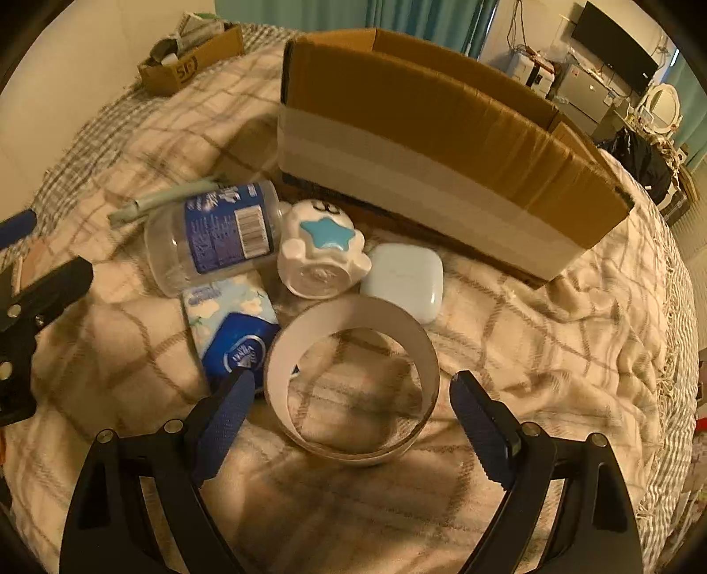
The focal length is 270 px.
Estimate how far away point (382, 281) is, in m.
0.151
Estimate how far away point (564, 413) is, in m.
0.119
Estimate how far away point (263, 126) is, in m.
0.201
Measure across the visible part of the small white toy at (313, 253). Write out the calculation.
Real span ~ 5.1 cm
Opposite edges: (281, 280), (352, 222)
Span in the image = sqrt((352 - 281)**2 + (280 - 222)**2) = 92 px
